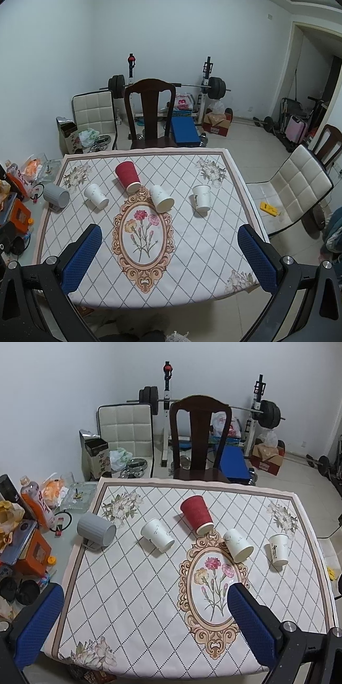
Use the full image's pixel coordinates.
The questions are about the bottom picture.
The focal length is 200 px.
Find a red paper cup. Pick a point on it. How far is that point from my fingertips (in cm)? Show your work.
Where the fingertips would meet: pixel (144, 577), depth ~ 13.1 cm
Red paper cup: pixel (196, 515), depth ~ 61.4 cm
Forward = object depth - fingertip depth = 61.4 - 13.1 = 48.3 cm
Right of the fingertips ~ 16.5 cm
Down from the fingertips ~ -6.7 cm
Distance = sqrt(forward**2 + right**2 + down**2) = sqrt(48.3**2 + 16.5**2 + (-6.7)**2) = 51.5 cm
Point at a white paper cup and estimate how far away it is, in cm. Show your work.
Position in the image: (156, 534)
Edge pixels: (150, 542), (166, 529)
Size in the image = sqrt((166 - 150)**2 + (542 - 529)**2) = 21 px
Physical size ~ 6.0 cm
Distance = focal length * physical size / size in the image = 200 * 6.0 / 21 = 57.1 cm
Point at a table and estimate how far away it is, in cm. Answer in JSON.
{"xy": [130, 617], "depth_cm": 49.2}
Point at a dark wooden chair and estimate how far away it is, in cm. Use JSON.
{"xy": [199, 435], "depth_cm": 122.8}
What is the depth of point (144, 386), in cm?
186.9
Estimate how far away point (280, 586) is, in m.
0.499
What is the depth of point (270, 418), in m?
1.558
